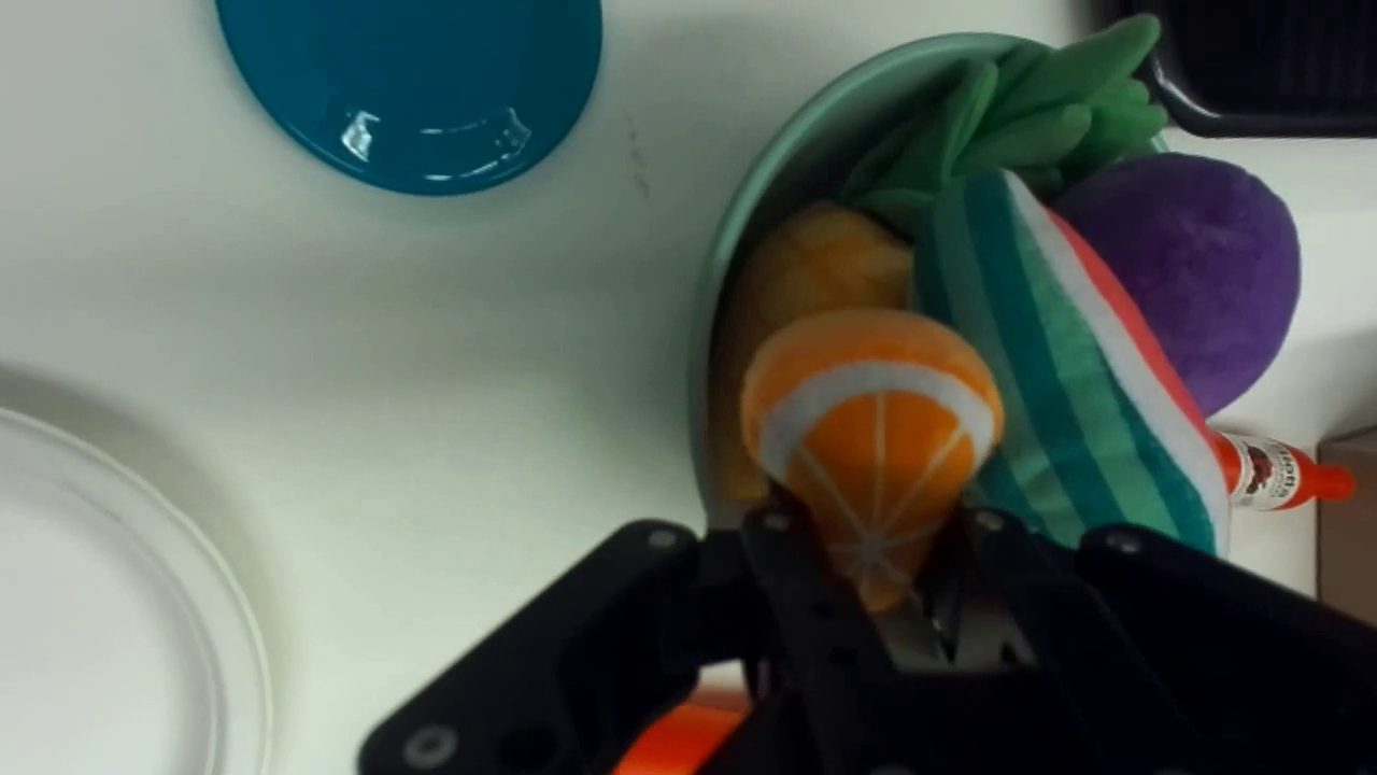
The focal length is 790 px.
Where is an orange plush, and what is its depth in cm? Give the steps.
Location: (871, 420)
Opposite edges: (797, 499), (979, 357)
Apparent size = sqrt((979 - 797)**2 + (499 - 357)**2) = 231 px
Physical size ~ 4.1 cm
Distance from the camera = focal length * physical size / apparent size = 790 * 4.1 / 231 = 14.0 cm
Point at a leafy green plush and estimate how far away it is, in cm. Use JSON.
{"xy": [1033, 124], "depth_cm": 19.2}
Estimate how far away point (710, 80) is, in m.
0.255
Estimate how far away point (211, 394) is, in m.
0.212
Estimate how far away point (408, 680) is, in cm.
23.9
